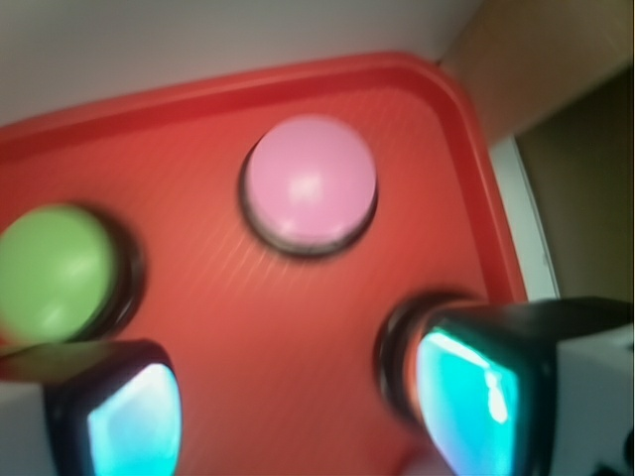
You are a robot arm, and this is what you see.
How far into the scene is pixel (165, 133), counting from the camera? Reply in plain English.
The depth of pixel (165, 133) is 21.0 centimeters.
what is distance between pixel (369, 175) and pixel (630, 297)
Reply in plain English.
The vector from pixel (369, 175) to pixel (630, 297) has a length of 17.3 centimeters.
How far back from the lens is pixel (630, 297)? Reply in plain English.
Along the camera's viewing axis, pixel (630, 297) is 17.3 centimeters out.
What's the spatial distance between pixel (297, 392) and pixel (387, 430)? Reply in plain English.
Measured in 3D, the distance from pixel (297, 392) to pixel (387, 430) is 6.2 centimeters.
